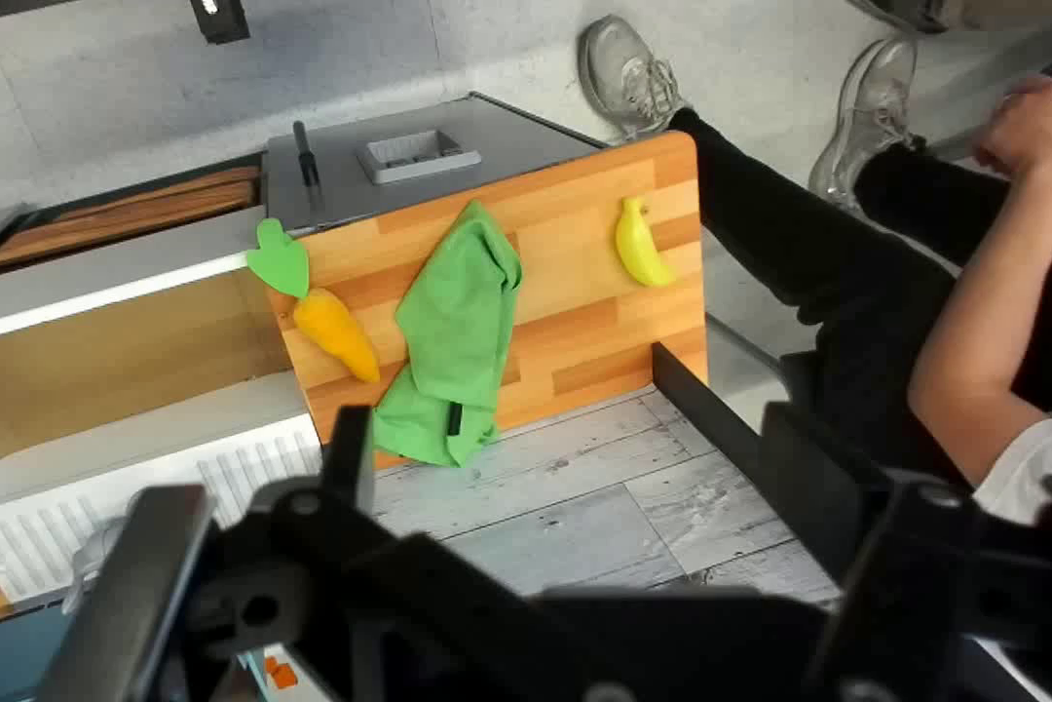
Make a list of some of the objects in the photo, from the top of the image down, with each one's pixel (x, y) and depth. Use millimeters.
1. gray shoe: [636, 91], 1030 mm
2. gray shoe: [874, 96], 1179 mm
3. yellow toy banana: [637, 251], 620 mm
4. green cloth: [456, 320], 612 mm

